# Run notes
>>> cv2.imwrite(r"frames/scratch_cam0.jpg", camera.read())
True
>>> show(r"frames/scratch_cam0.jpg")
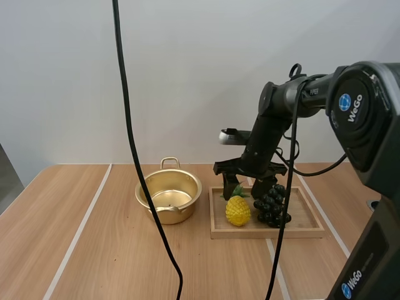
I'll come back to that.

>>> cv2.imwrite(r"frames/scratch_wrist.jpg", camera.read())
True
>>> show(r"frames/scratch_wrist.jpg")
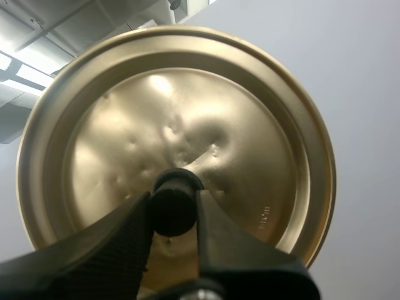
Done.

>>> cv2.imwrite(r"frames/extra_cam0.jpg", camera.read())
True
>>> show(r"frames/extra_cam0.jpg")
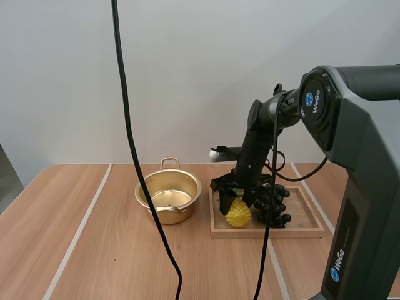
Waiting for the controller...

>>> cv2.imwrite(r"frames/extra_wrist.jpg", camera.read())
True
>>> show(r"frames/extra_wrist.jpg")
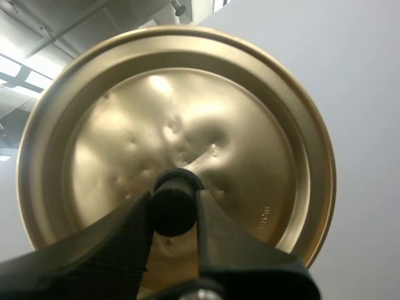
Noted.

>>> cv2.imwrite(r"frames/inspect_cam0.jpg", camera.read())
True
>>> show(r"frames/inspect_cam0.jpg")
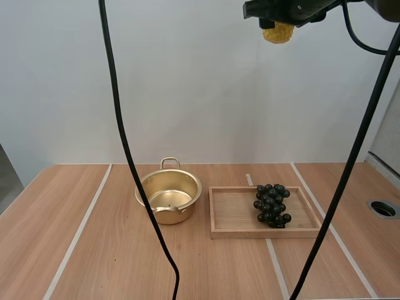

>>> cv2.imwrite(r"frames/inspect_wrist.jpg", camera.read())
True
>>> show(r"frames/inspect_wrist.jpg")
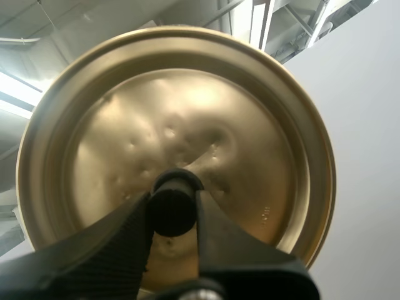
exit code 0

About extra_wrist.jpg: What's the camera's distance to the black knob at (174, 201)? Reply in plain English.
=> Roughly 11.5 cm from the viewpoint.
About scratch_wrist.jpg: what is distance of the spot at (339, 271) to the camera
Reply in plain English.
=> It's about 36.7 cm away.
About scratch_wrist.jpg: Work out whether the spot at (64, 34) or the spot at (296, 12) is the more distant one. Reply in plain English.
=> The spot at (64, 34) is the farther one.
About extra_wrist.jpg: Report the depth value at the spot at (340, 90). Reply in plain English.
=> The camera is 36.9 cm from the spot at (340, 90).
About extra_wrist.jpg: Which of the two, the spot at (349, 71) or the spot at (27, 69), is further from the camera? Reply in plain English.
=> The spot at (27, 69) sits farther back.
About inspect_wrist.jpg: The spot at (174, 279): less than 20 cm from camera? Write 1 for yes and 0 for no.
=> 1
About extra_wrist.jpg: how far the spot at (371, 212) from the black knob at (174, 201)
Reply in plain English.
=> About 36.9 cm apart.
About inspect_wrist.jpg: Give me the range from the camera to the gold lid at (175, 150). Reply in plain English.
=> Close to 15.1 cm.
